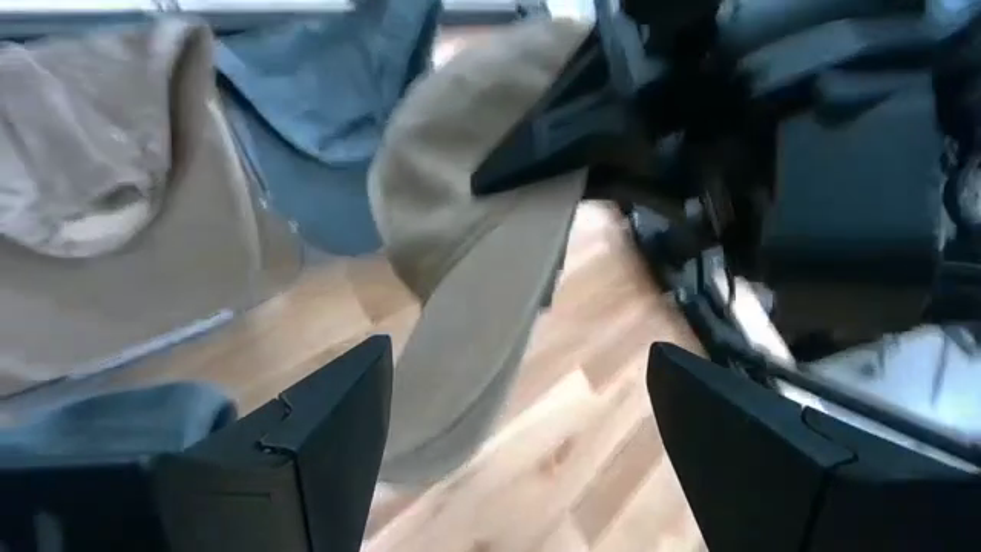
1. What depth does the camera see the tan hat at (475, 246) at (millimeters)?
194 millimeters
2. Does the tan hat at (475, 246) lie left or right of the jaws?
left
